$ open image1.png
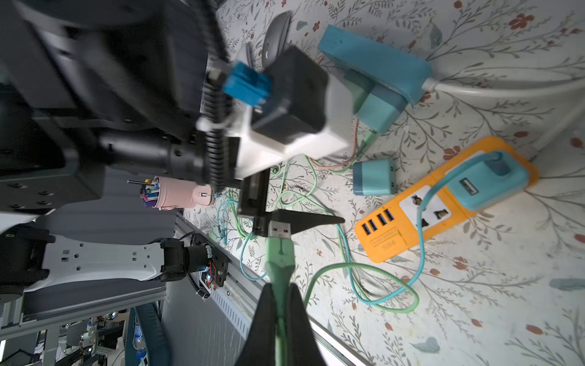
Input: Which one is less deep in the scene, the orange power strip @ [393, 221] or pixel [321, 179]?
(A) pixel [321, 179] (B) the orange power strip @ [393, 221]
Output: B
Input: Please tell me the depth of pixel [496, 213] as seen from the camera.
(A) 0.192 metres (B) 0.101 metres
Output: A
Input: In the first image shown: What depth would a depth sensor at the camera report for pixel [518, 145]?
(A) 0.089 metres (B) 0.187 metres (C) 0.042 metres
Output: B
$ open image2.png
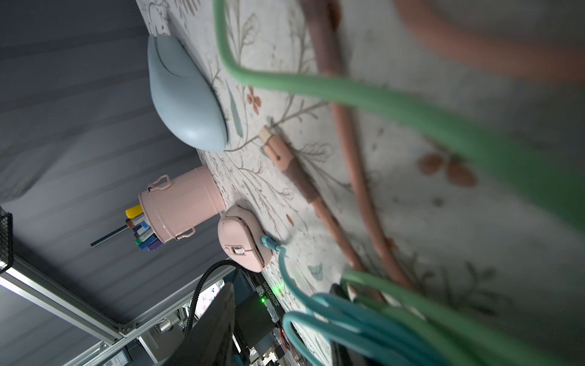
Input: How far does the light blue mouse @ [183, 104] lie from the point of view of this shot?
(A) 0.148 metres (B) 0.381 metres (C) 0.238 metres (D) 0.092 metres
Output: A
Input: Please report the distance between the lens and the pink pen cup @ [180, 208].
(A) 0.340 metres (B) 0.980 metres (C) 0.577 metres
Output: A
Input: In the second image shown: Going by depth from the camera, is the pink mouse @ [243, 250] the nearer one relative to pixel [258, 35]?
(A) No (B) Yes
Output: A
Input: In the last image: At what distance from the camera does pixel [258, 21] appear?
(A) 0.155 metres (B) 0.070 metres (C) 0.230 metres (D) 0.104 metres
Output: B
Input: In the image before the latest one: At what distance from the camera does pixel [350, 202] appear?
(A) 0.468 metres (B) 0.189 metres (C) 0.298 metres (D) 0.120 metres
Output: C
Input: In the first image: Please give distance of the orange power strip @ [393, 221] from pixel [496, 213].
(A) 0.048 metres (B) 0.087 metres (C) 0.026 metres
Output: B
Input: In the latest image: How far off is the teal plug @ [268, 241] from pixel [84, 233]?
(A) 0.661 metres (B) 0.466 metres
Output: B
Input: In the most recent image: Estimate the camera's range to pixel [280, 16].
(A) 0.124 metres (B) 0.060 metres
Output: B
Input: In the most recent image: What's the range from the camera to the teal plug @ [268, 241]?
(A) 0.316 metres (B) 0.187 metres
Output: B
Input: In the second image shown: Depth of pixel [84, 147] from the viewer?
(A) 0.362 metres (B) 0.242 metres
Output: A
